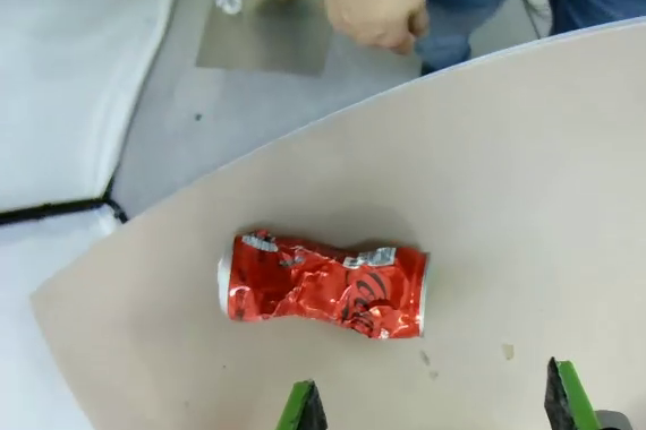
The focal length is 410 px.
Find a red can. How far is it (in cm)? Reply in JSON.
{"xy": [322, 301], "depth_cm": 23.3}
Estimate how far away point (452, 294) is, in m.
0.27
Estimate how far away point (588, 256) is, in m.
0.25
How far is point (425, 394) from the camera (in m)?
0.28
